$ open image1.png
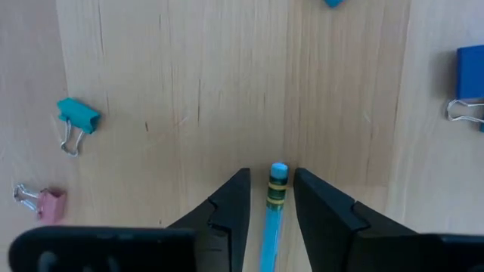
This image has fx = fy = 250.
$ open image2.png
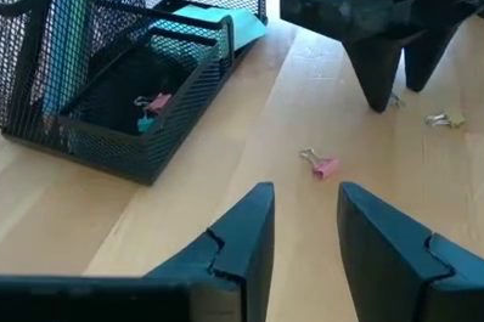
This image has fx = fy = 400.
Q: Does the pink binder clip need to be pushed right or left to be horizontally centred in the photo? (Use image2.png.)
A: left
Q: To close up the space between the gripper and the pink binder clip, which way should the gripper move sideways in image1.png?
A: left
